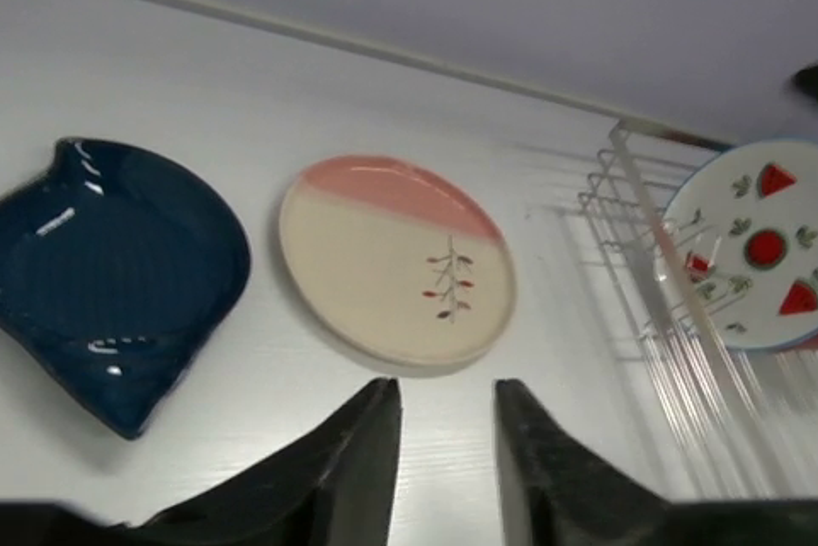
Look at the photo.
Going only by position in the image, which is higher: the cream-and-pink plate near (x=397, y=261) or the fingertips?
the cream-and-pink plate near (x=397, y=261)
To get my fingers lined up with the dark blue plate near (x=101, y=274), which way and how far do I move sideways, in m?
left: 0.217 metres
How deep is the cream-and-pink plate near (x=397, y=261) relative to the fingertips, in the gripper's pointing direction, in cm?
29.1 centimetres
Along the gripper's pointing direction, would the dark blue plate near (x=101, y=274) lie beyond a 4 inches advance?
yes
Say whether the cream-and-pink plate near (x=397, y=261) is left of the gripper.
yes
